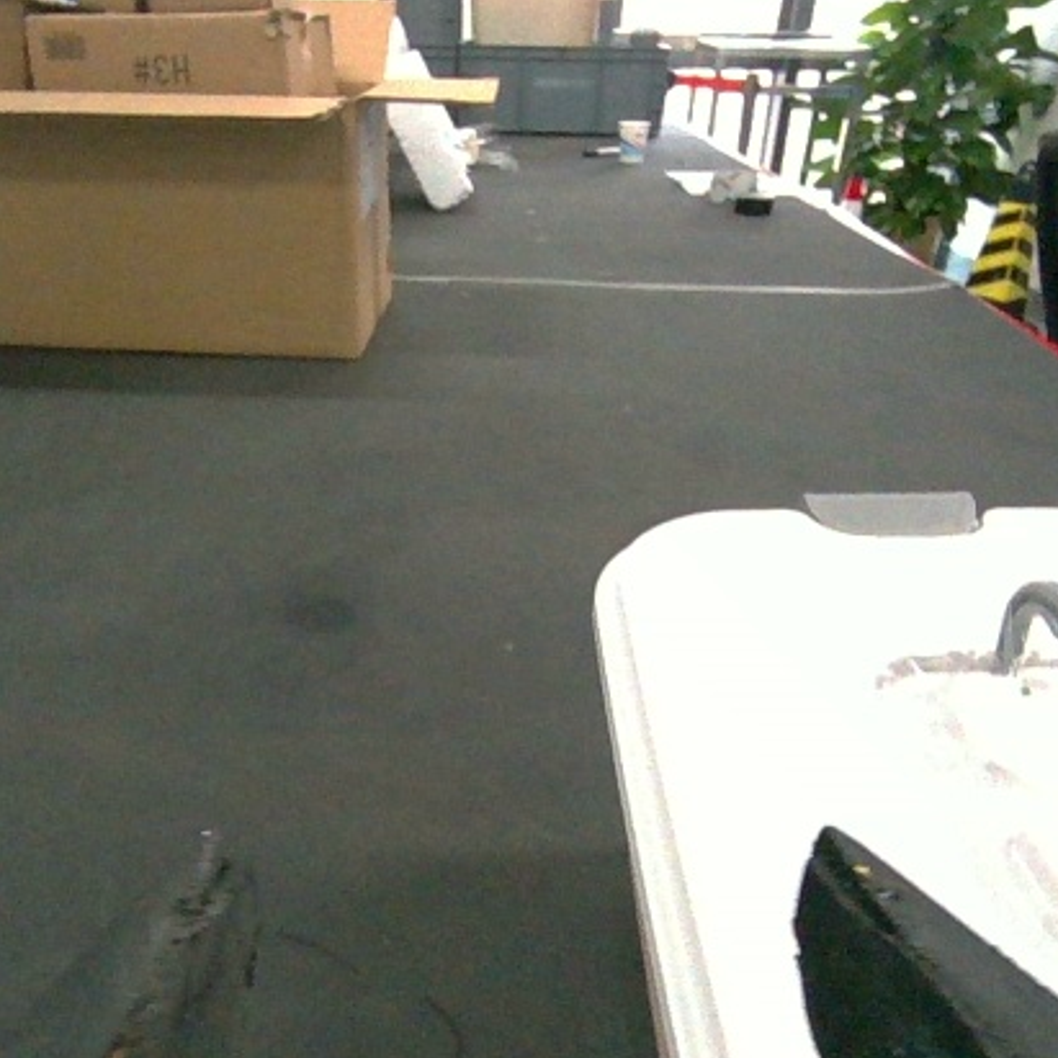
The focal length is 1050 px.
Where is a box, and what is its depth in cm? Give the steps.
Pixel: (250, 50)
Edges: (29, 52), (330, 52)
Size in the image = 330 - 29 = 301 px
Real size: about 30.0 cm
Distance = focal length * real size / size in the image = 1050 * 30.0 / 301 = 104.7 cm
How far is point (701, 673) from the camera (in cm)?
32.3
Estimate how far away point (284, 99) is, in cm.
92.9
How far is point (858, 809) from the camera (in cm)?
27.3
